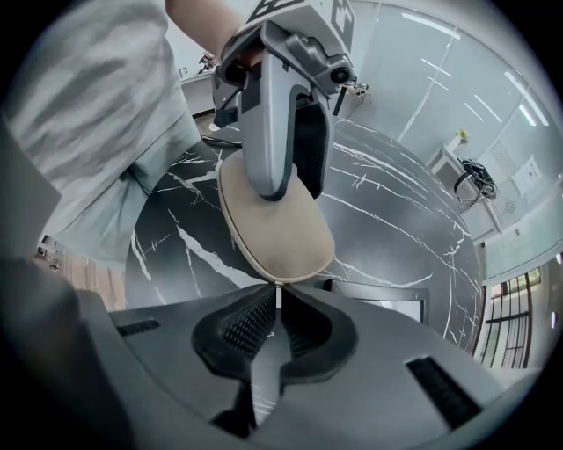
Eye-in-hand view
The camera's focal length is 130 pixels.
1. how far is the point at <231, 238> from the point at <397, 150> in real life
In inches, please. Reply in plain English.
approx 20.2 in
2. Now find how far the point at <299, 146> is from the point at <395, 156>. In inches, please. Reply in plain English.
That's roughly 14.1 in.
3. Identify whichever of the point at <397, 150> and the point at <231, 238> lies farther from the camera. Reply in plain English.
Looks like the point at <397, 150>.
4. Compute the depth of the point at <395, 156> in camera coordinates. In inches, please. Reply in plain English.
It's roughly 11.2 in from the lens.
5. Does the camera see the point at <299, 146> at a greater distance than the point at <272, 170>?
Yep.
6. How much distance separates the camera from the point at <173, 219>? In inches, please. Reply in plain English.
Around 5.7 in.
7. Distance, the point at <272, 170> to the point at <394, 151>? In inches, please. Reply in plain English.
roughly 17.7 in
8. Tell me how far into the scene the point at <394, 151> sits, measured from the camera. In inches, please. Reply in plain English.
That's 11.8 in.
